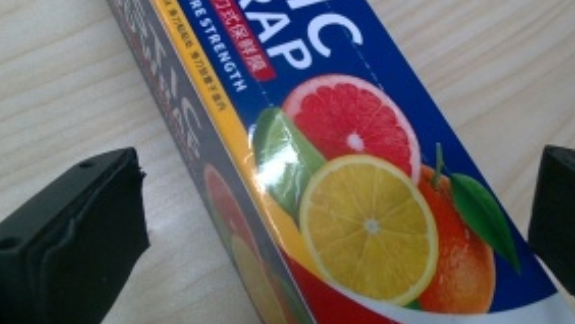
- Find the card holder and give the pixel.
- I can't see the card holder here.
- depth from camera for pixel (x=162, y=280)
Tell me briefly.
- The distance between the lens and pixel (x=162, y=280) is 0.130 metres.
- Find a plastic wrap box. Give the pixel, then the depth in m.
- (x=341, y=190), 0.096 metres
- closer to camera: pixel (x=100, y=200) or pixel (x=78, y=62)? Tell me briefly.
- Of pixel (x=100, y=200) and pixel (x=78, y=62), nearest the camera position is pixel (x=100, y=200).
